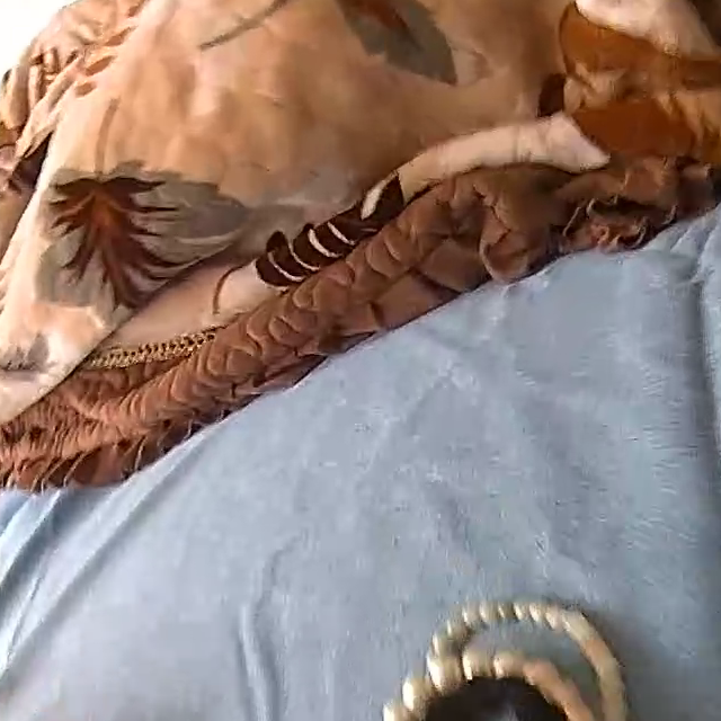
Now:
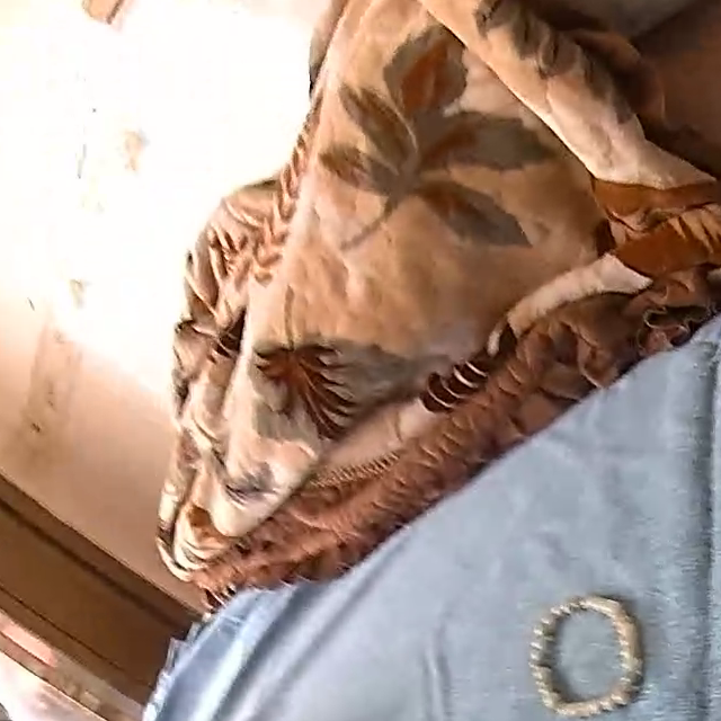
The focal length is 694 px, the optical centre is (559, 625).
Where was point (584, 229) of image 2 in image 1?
[531, 78]
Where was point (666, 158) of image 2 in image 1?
[690, 16]
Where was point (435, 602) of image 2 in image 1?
[251, 551]
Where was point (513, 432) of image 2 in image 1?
[368, 321]
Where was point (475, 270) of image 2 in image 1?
[373, 102]
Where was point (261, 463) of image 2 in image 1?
[36, 334]
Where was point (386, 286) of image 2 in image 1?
[248, 104]
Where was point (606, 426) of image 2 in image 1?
[521, 337]
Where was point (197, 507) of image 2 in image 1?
out of view
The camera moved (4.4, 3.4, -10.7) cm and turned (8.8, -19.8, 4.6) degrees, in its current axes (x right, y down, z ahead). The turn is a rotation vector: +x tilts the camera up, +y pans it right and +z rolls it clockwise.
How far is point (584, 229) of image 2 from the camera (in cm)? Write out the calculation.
Same point in image 1: (531, 78)
Lens distortion: too large to triangulate
Depth by eye ≈ 37.4 cm
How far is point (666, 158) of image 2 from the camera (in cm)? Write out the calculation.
Same point in image 1: (690, 16)
Lens distortion: too large to triangulate
Depth by eye ≈ 30.2 cm
